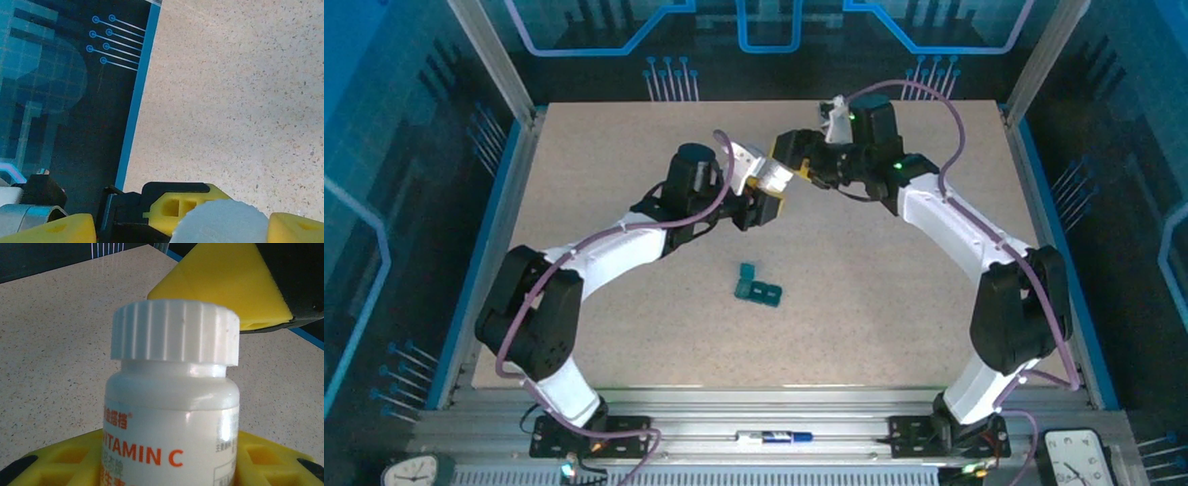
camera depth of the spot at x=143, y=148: 639 mm
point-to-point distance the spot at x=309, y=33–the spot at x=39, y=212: 346 mm
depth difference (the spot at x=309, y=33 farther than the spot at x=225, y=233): 235 mm
